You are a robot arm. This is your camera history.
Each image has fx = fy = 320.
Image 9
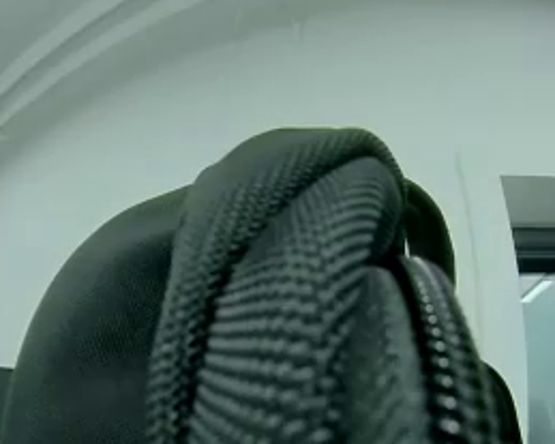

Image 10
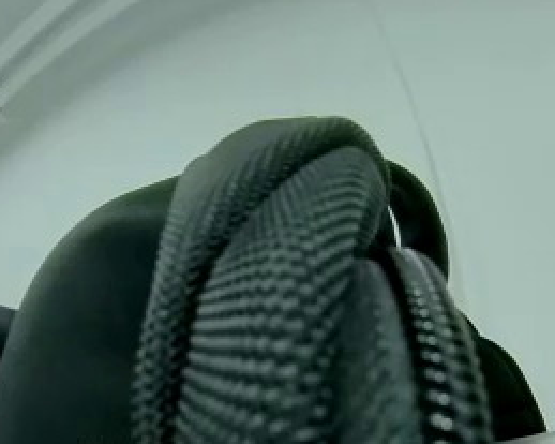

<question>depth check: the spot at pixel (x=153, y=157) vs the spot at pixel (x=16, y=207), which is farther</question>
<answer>The spot at pixel (x=16, y=207) is the more distant one.</answer>
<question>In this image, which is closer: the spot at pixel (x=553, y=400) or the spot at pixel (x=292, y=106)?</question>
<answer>The spot at pixel (x=553, y=400) sits closer.</answer>
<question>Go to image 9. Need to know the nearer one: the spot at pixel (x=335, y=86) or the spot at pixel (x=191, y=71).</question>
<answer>Closer: the spot at pixel (x=335, y=86)</answer>
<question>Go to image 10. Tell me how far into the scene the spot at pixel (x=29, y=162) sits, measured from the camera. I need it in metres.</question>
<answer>I'd say 1.58 meters.</answer>
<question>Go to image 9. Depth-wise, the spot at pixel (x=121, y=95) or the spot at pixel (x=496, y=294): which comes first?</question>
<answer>The spot at pixel (x=496, y=294) is the nearer one.</answer>
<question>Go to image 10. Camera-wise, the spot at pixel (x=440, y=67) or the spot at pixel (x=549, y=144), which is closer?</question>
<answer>Going with the spot at pixel (x=549, y=144).</answer>
